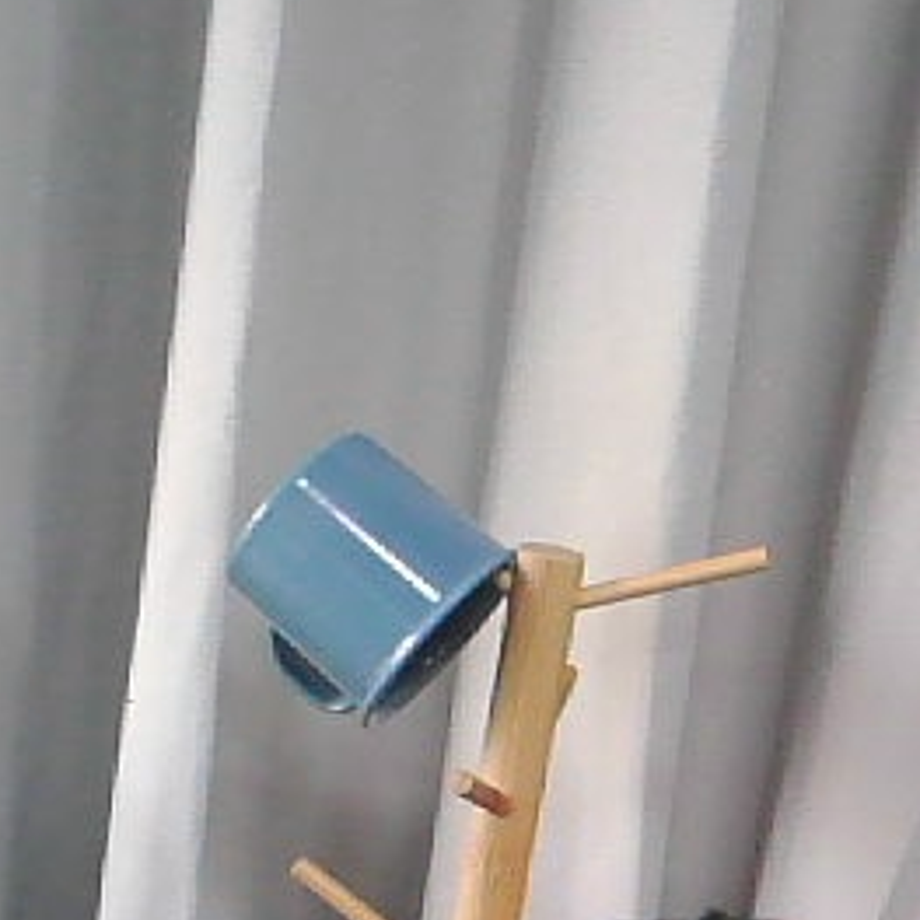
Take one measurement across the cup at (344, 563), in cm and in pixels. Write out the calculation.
Physical size ≈ 7.3 cm
Edges: (274, 498), (445, 658)
Apparent size = √((445 - 274)² + (658 - 498)²) = 234 px
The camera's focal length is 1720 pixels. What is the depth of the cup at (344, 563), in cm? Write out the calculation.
Distance from the camera = focal length · physical size / apparent size = 1720 · 7.3 / 234 = 53.7 cm
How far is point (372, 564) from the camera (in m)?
0.532
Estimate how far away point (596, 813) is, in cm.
66.9
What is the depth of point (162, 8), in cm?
66.2
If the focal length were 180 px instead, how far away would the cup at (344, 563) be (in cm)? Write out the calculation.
Distance from the camera = focal length · physical size / apparent size = 180 · 7.3 / 234 = 5.6 cm
